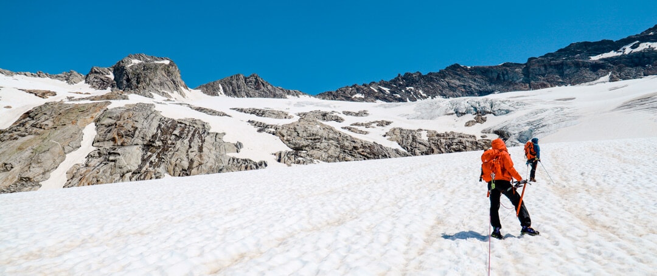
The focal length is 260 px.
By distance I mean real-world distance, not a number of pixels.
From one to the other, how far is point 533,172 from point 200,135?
35210 millimetres

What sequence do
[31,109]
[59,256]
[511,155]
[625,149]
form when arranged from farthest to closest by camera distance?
[31,109] > [511,155] > [625,149] > [59,256]

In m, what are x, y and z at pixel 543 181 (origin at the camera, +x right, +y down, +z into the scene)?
(9.86, 1.99, 11.79)

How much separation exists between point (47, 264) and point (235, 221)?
12.7 ft

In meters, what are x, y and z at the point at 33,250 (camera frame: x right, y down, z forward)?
(-7.12, 2.71, 6.21)

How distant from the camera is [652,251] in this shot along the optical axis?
14.8 ft

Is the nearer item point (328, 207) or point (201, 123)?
point (328, 207)

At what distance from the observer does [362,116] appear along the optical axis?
68.0 m

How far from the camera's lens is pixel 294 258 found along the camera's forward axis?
510 centimetres

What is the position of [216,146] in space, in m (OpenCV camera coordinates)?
(-14.76, 1.16, 33.81)

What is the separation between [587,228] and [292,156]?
31369mm

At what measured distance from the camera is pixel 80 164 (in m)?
27.3

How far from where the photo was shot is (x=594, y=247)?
491 cm

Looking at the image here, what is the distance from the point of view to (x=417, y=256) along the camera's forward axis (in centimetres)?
510

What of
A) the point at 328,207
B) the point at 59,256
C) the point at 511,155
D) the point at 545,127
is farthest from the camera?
the point at 545,127

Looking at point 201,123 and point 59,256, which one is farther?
point 201,123

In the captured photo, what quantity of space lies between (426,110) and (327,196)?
223 feet

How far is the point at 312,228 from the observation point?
716cm

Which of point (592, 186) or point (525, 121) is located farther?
point (525, 121)

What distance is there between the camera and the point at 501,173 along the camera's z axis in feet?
18.7

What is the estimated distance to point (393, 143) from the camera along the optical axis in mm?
46469

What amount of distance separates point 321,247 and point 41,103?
5360 cm

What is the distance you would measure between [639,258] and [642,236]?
1.51 metres
